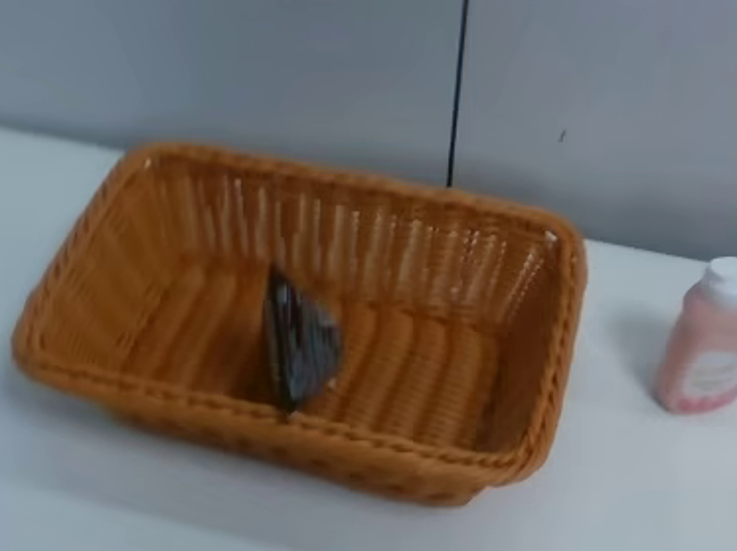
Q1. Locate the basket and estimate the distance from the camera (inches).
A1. (145, 395), 24 inches

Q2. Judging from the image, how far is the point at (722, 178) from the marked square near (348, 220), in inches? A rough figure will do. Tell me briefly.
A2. I can't find the marked square in this picture.

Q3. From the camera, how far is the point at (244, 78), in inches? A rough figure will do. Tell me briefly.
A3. About 32 inches from the camera.

